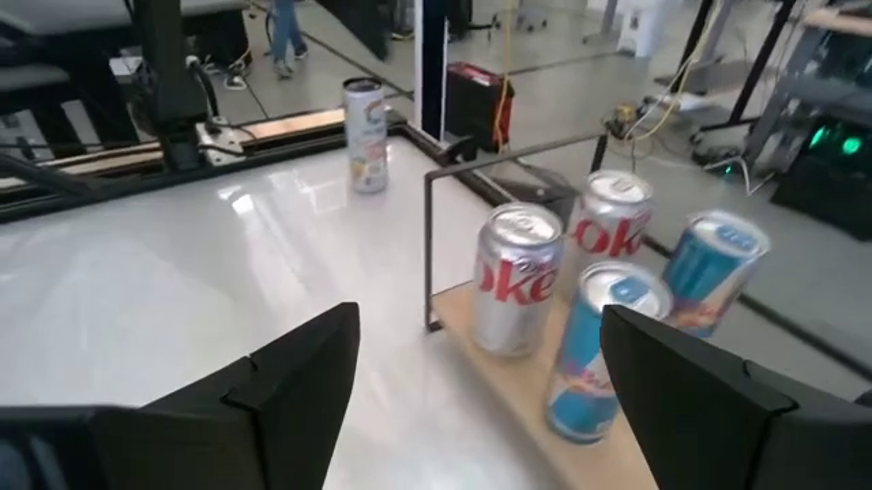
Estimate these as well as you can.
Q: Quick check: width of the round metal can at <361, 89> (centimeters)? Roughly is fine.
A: roughly 6 cm
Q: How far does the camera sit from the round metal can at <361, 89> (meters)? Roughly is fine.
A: roughly 0.60 m
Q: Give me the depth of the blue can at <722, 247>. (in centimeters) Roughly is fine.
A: roughly 30 cm
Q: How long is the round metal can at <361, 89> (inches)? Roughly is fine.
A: roughly 6 in
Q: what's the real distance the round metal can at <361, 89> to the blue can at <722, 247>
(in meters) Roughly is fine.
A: roughly 0.48 m
